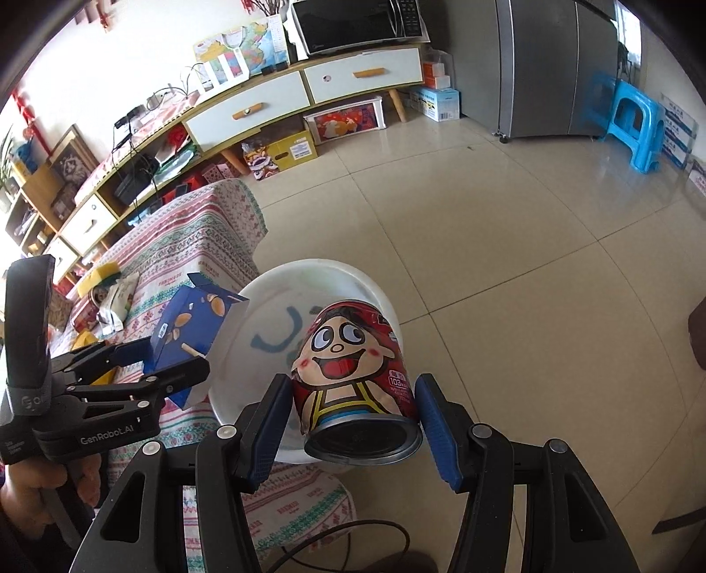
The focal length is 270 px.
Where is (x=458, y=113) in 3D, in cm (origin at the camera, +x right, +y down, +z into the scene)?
(47.9, -91.1, 95.0)

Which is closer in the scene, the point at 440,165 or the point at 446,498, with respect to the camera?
the point at 446,498

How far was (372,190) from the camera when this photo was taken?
2.574ft

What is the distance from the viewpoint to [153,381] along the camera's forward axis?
122 millimetres

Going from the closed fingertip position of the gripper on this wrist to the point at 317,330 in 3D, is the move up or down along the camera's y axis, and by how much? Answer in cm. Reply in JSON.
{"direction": "up", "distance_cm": 2.6}

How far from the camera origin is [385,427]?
0.09 metres

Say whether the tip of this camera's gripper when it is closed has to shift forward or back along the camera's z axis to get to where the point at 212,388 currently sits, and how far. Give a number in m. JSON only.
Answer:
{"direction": "forward", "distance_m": 0.092}

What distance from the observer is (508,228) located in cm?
61.5

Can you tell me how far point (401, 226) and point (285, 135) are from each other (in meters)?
0.75

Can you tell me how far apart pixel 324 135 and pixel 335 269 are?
104.3cm

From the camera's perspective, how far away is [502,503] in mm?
45

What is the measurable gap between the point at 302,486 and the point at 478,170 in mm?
962

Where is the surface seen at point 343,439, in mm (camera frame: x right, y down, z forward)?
(-5, 50, 96)

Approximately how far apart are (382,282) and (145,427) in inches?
21.80

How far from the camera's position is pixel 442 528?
341 mm

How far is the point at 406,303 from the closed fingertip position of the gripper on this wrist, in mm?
460

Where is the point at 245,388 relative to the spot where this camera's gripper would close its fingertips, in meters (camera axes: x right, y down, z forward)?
(-0.119, 0.048, 0.141)

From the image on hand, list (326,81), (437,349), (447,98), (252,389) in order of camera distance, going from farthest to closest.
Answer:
1. (447,98)
2. (326,81)
3. (437,349)
4. (252,389)

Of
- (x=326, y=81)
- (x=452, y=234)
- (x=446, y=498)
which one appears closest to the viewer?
(x=446, y=498)

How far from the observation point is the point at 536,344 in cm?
46.6

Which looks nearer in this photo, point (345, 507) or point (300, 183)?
point (345, 507)

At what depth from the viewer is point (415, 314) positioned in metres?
0.55

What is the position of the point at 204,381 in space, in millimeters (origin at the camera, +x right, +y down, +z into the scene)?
(-104, 49, 162)

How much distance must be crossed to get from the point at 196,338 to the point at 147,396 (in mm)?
71

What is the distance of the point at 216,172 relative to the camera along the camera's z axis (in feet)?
3.28

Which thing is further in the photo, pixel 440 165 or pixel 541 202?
pixel 440 165

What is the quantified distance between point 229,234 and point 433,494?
1.832 ft
